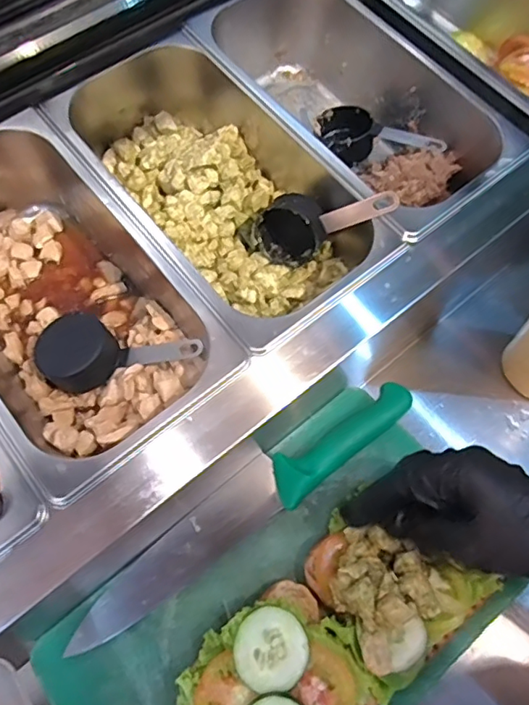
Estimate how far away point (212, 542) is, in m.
0.402
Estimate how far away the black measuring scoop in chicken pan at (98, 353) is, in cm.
45.6
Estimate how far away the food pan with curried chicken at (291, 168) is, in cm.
49.6
